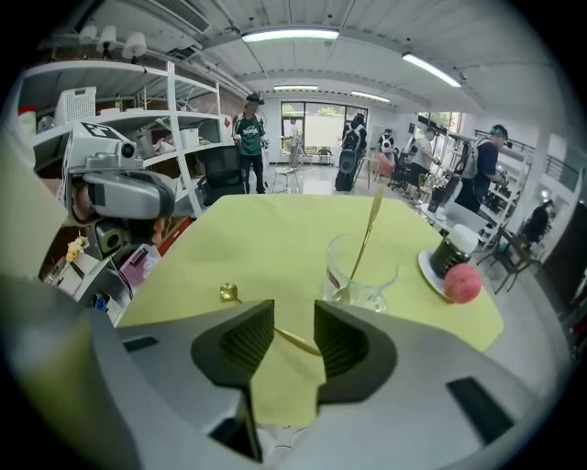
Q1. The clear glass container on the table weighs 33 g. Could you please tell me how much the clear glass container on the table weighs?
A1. The clear glass container weighs 33 g.

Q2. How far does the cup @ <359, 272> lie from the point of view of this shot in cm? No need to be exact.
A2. 24 centimetres

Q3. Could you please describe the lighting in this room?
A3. The room is brightly lit by long ceiling lights, with daylight also coming through the windows at the back.

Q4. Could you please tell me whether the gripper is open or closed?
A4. The gripper is open, with a gap between its two black fingertips.

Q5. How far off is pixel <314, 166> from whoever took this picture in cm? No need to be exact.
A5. 423 centimetres

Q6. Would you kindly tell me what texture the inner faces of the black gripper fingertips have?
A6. They have a ridged texture, with a series of parallel grooves.

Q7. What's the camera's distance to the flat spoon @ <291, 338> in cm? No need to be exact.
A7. 15 centimetres

